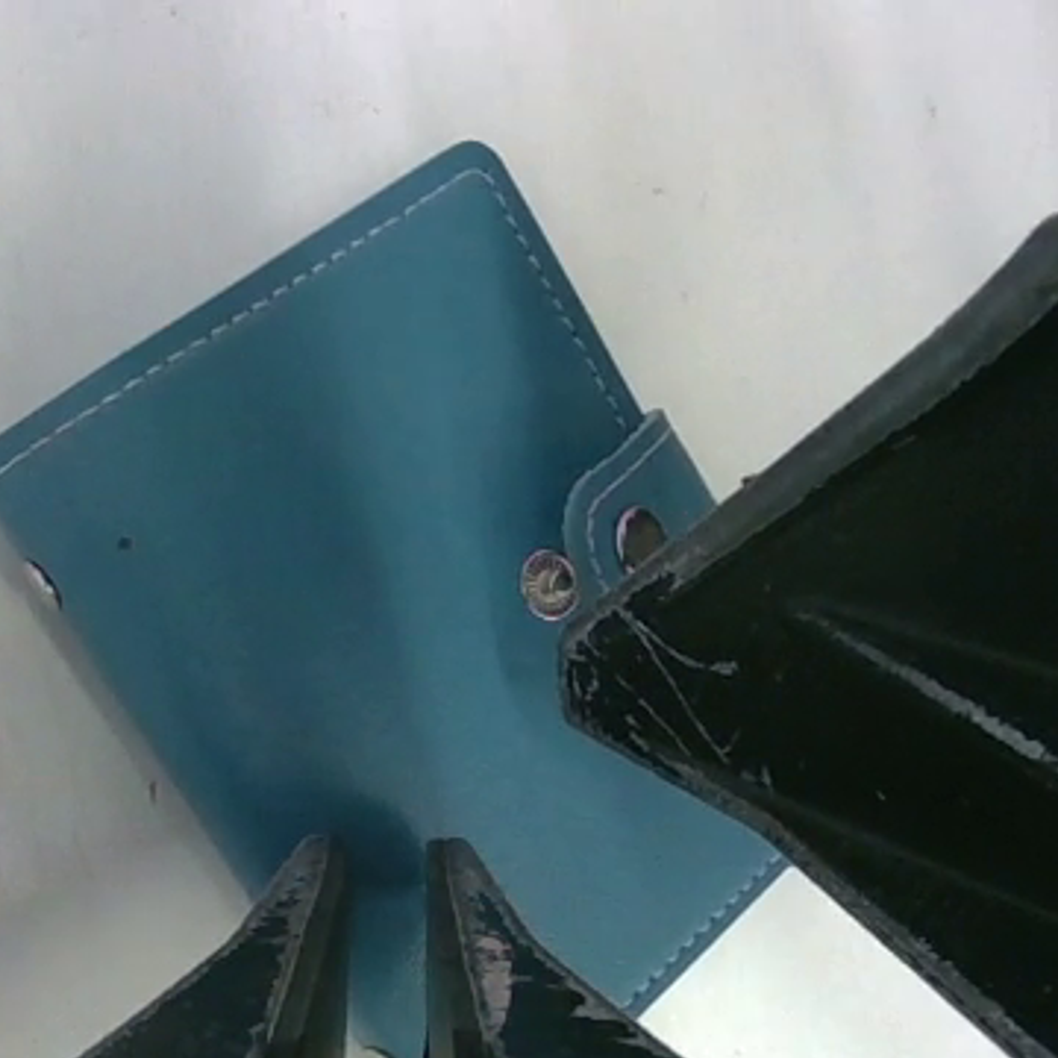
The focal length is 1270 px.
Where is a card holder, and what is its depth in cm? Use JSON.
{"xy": [368, 448], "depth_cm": 15.5}
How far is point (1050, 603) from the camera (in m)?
0.088
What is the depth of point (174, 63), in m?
0.167
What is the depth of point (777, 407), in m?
0.213
